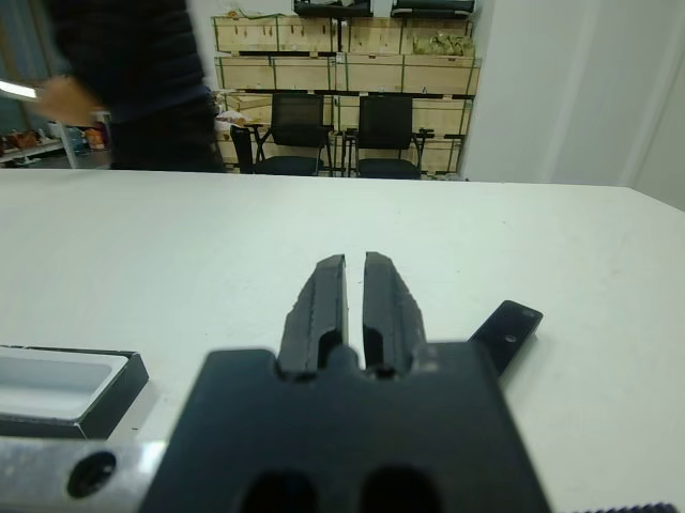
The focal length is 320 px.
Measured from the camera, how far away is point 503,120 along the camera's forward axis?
2.333 meters

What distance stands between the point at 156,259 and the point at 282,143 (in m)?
2.400

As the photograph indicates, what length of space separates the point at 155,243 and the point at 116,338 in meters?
0.168

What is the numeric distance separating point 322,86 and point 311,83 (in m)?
0.091

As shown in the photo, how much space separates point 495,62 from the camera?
219.8cm

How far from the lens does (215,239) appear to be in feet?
1.221

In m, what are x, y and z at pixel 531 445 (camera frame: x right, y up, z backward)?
(0.091, -0.088, -0.162)

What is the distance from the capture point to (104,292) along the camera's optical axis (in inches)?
10.77

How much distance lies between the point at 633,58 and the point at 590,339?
110.90 inches

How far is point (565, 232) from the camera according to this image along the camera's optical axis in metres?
0.413

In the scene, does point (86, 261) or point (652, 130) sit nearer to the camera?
point (86, 261)

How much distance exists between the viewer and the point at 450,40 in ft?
7.893

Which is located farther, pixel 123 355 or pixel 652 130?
pixel 652 130

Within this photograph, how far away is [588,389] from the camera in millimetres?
193

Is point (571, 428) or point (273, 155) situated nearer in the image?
point (571, 428)

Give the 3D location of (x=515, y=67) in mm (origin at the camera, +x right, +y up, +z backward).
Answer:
(1121, 1432, -2182)

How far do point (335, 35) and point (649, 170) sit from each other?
248.5 centimetres

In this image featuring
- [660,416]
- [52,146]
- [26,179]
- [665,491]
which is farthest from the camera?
[52,146]

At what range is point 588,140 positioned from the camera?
7.408ft

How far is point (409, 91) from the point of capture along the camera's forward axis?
2435 mm

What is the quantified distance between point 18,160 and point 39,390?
192.63 inches

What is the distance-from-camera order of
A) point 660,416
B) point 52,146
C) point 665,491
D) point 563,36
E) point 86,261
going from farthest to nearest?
1. point 52,146
2. point 563,36
3. point 86,261
4. point 660,416
5. point 665,491

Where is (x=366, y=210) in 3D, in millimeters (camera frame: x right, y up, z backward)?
(20, 97, -476)
